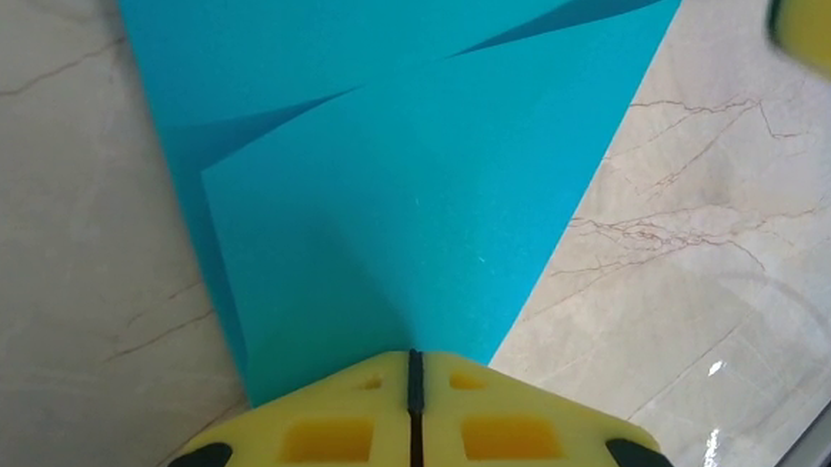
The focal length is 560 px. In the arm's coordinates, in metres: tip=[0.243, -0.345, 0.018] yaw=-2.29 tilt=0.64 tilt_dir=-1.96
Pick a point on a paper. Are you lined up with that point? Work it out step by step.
Paper: at (397, 29)
Going straight down, the gripper lands at: (409, 377)
Gap right in the picture ≈ -0.003 m
Gap up in the picture ≈ 0.056 m
Picture right, in the arm's axes = (cos(yaw), sin(yaw)) = (cos(-2.29), sin(-2.29)) = (-0.659, -0.752)
Picture up, in the arm's axes = (-sin(yaw), cos(yaw)) = (0.752, -0.659)
Move = gap right × picture right + gap up × picture up = -0.003 × (-0.659, -0.752) + 0.056 × (0.752, -0.659) = (0.044, -0.035) m
Target = tip + move = (0.243, -0.345) + (0.044, -0.035) = (0.287, -0.380) m
Length of the move = √(0.044² + (-0.035)²) = 0.056 m
Lined up (within 0.02 m)? 0.056 ≥ 0.02, so no
